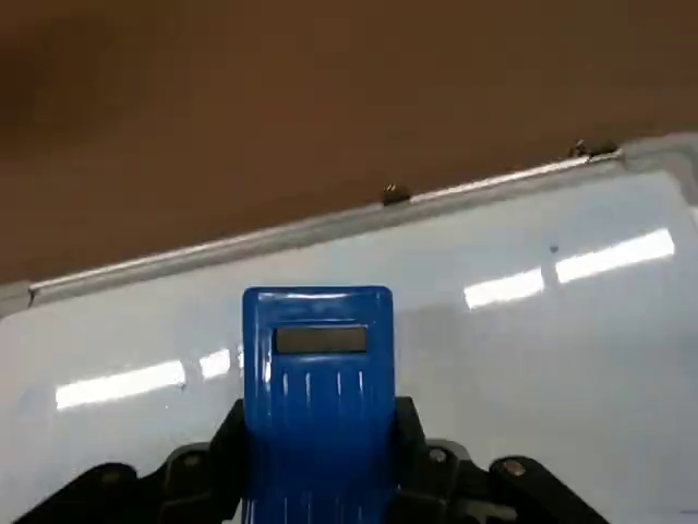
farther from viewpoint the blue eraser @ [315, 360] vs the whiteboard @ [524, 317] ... whiteboard
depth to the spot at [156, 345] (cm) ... 26
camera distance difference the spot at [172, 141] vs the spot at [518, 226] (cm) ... 5
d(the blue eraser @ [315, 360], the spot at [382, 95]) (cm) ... 22
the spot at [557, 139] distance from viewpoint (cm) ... 26
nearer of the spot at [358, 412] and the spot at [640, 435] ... spot at [358, 412]
